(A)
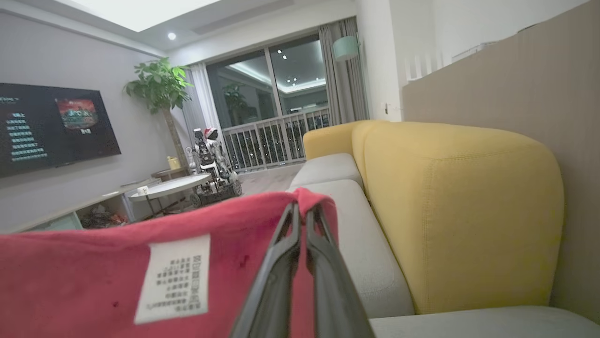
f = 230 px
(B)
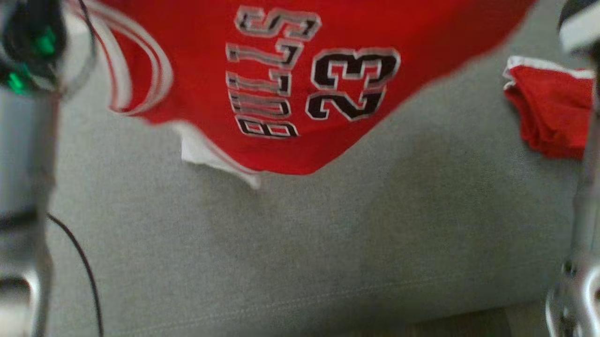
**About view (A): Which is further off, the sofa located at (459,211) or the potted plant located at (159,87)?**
potted plant

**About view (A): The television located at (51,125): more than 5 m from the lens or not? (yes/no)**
no

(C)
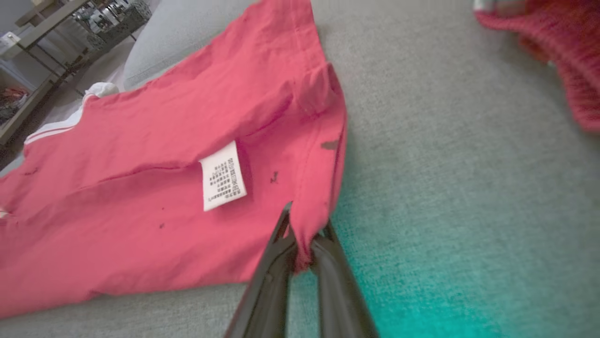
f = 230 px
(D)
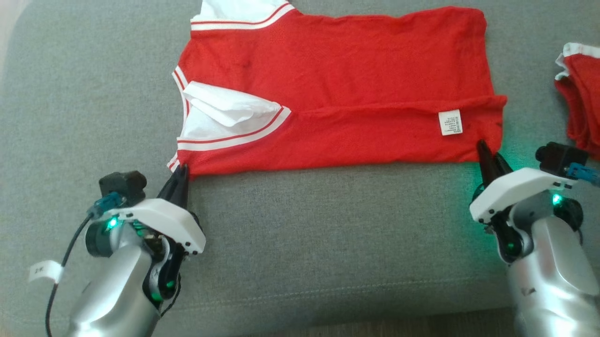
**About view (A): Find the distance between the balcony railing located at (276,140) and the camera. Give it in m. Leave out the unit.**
4.00

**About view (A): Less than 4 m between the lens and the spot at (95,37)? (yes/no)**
yes

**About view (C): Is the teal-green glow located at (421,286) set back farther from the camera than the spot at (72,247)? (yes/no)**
no

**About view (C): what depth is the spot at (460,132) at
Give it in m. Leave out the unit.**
0.10

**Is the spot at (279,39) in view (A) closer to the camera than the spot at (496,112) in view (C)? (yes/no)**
no

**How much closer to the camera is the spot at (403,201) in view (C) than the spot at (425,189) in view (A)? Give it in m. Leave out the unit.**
0.39

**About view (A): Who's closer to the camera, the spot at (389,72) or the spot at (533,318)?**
spot at (533,318)

